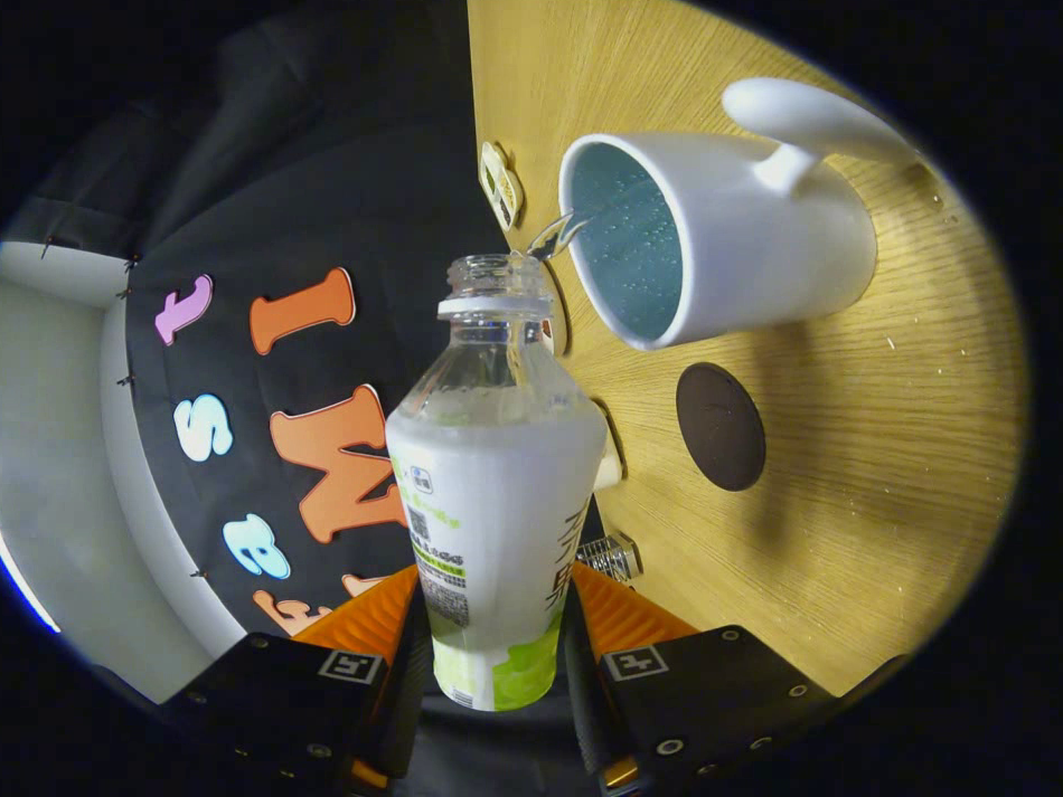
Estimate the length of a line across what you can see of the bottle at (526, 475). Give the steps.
Physical span ≈ 5.2 cm
Edges: (403, 501), (600, 460)
Span in the image = √((600 − 403)² + (501 − 460)²) = 201 px
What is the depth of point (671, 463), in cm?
29.7
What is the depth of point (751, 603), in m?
0.19
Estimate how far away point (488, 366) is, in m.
0.09
